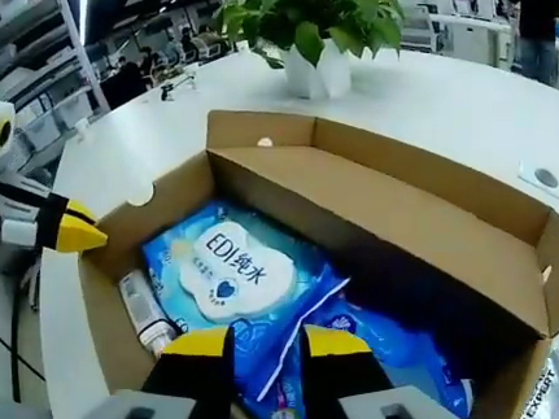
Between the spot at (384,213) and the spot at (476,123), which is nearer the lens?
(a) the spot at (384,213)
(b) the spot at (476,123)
(a) the spot at (384,213)

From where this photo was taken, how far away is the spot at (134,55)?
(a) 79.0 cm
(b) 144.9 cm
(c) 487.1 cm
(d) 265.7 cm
(c) 487.1 cm

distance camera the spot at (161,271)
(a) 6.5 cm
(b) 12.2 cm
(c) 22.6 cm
(c) 22.6 cm

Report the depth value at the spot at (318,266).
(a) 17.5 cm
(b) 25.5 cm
(a) 17.5 cm

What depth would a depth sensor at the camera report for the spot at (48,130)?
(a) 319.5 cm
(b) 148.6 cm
(b) 148.6 cm

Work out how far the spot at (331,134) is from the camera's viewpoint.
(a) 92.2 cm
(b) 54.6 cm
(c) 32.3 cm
(c) 32.3 cm

